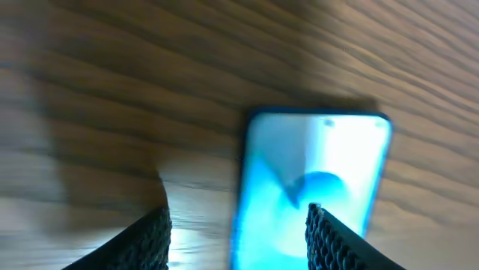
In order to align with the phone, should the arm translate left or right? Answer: Right
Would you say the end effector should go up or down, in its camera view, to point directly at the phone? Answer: Up
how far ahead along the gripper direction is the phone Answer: 0.022 meters
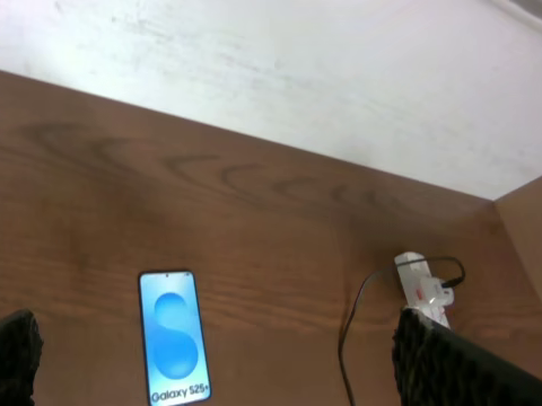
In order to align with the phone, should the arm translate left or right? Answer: Left
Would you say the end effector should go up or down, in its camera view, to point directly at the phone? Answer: Down
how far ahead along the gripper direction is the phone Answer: 0.236 meters
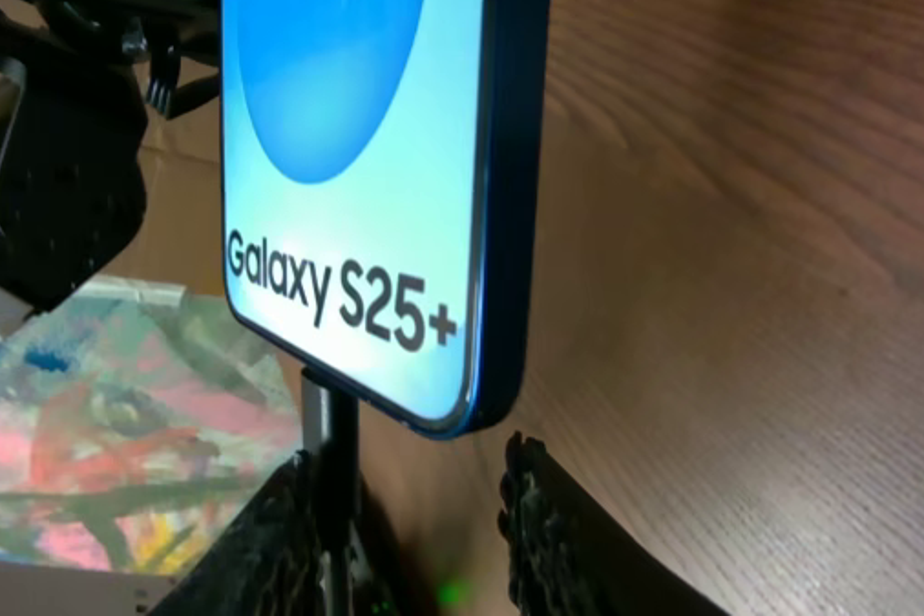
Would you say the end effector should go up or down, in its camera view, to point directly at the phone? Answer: Up
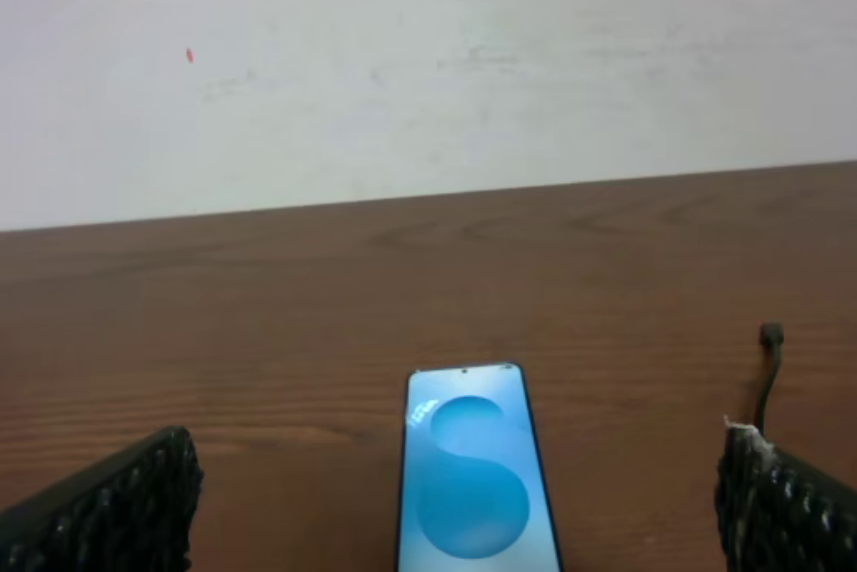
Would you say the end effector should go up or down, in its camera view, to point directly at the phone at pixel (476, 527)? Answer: Down
